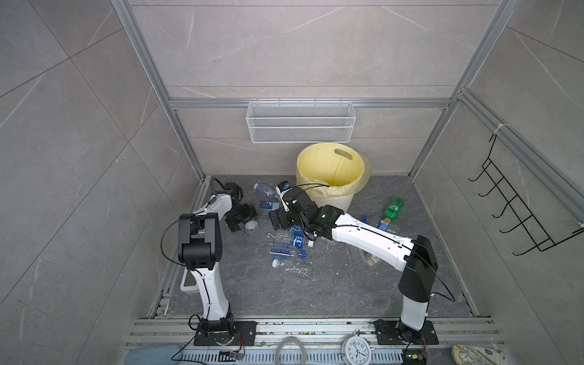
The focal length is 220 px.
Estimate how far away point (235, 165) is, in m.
1.20
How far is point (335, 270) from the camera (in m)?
0.89
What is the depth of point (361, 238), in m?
0.52
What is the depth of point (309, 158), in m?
0.95
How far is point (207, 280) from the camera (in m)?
0.58
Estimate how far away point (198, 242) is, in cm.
55.6
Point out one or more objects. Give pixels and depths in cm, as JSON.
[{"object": "crushed clear bottle white cap", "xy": [276, 263], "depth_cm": 88.0}, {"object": "clear bottle blue cap bottom", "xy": [279, 248], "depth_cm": 88.5}]
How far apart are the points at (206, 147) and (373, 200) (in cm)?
89.9
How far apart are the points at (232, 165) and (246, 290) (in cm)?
66.1
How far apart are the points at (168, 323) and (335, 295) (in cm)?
60.3
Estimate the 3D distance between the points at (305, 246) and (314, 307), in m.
0.23
